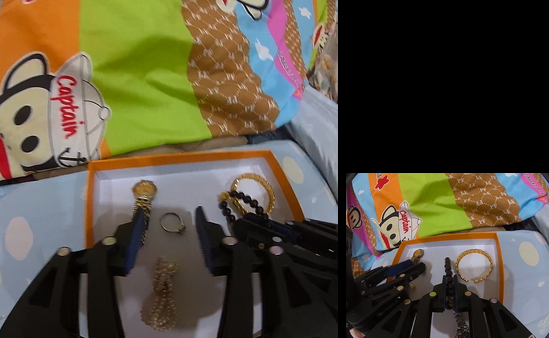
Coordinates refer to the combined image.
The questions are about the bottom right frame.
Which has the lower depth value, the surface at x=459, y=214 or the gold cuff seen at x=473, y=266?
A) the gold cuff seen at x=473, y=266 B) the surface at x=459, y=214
A
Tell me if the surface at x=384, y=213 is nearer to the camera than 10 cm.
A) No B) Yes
A
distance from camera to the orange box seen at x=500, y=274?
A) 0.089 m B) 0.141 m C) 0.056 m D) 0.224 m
A
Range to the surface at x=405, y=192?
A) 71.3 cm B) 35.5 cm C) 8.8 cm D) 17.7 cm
D
